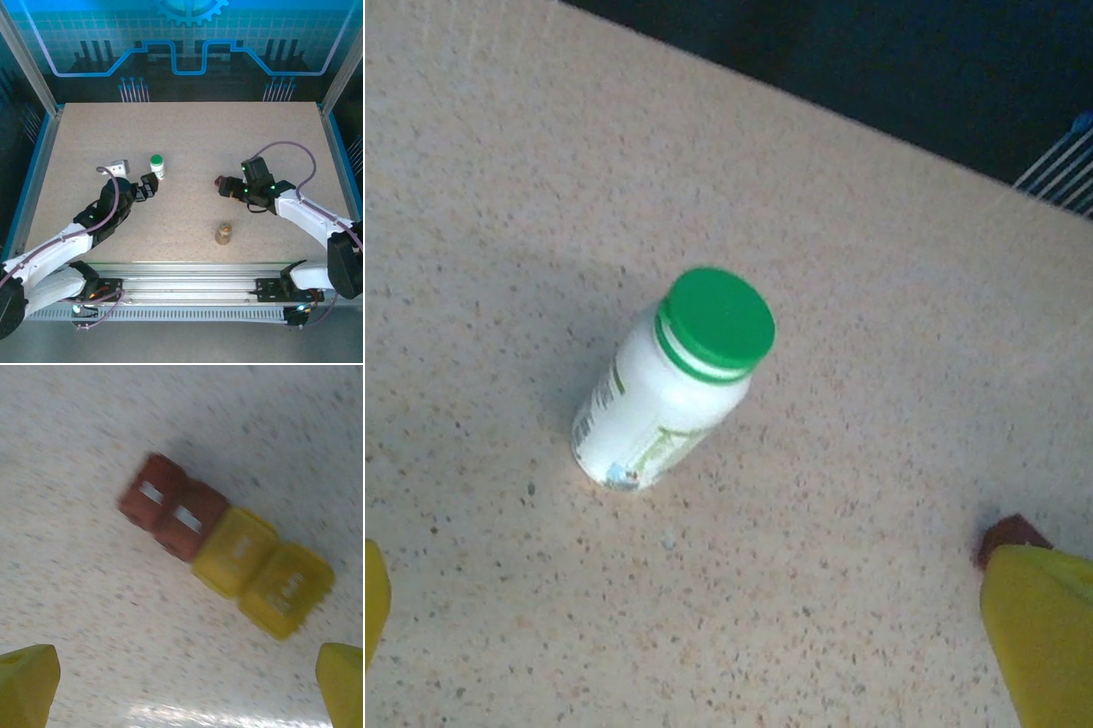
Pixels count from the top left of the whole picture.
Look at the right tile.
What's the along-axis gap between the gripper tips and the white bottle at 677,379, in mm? 110 mm
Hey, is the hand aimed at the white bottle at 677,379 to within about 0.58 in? Nope
